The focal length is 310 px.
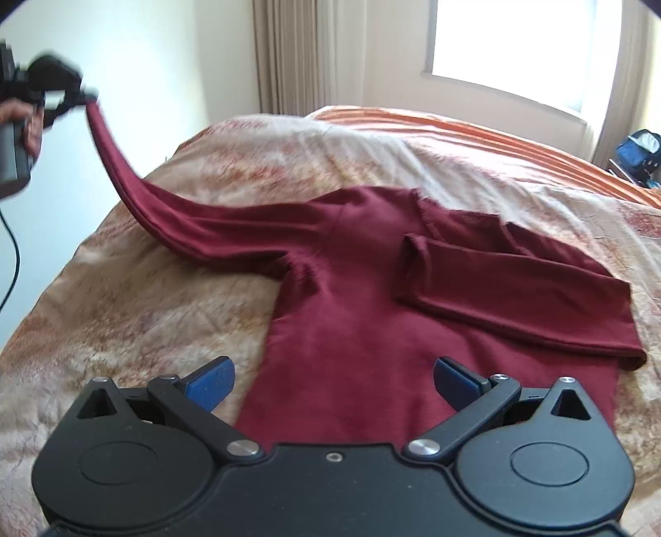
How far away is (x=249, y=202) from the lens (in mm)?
424

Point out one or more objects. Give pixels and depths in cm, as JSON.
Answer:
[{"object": "bed", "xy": [136, 306], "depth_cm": 29.8}, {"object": "red shirt", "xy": [364, 306], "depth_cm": 30.2}]

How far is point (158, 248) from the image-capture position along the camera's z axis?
0.356 metres

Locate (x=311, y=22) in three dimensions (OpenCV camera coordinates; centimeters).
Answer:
(-18.2, -199.1, 170.6)

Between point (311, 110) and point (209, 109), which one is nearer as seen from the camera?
point (209, 109)

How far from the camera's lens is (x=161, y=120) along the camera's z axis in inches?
50.99

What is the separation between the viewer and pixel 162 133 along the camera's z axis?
133.3 cm

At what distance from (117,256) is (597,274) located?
0.671 metres

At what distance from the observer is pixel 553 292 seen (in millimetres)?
316

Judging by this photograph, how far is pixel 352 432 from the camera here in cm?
21.8

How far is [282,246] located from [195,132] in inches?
69.69

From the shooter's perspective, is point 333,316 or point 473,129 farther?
point 473,129

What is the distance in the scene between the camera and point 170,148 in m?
1.442

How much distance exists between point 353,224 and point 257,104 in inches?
98.96

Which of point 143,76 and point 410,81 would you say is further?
point 410,81

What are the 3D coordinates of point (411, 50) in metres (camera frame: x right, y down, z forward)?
(0.592, -1.828, 1.839)

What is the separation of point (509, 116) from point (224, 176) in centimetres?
251.9

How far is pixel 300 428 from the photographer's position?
0.216 meters
